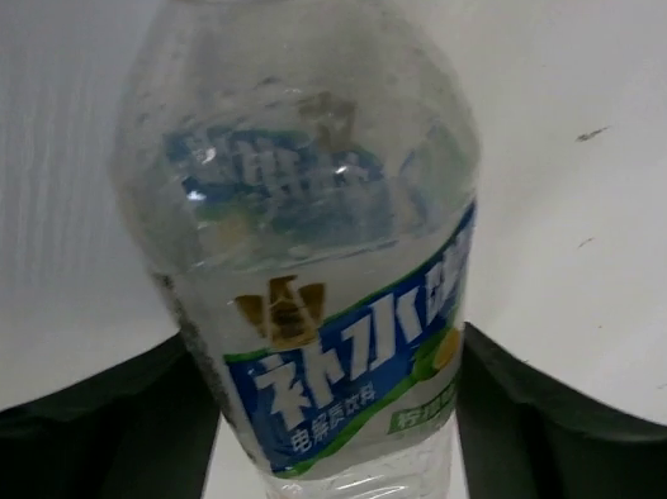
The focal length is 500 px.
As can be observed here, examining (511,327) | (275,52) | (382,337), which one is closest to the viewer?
(382,337)

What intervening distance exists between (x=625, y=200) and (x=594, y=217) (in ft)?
0.042

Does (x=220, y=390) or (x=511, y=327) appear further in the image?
(x=511, y=327)

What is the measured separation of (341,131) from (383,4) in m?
0.032

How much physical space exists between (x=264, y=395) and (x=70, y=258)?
0.268 ft

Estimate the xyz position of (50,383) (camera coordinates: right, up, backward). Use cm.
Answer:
(-9.8, -4.6, -17.4)

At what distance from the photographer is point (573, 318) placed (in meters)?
0.215

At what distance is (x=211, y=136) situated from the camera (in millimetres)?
129

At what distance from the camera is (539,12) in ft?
0.428

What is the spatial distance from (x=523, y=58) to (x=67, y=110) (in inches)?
4.66

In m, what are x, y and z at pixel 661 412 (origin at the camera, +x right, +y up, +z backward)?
(0.207, -0.103, -0.298)

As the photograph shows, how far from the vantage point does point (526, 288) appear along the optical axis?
0.196 m

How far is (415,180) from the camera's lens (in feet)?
0.493

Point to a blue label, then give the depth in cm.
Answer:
(334, 343), 9.6 cm

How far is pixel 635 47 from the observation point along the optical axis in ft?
0.466

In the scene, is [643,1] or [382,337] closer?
[382,337]

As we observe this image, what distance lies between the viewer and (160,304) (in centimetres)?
16.3

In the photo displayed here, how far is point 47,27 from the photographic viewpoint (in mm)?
111
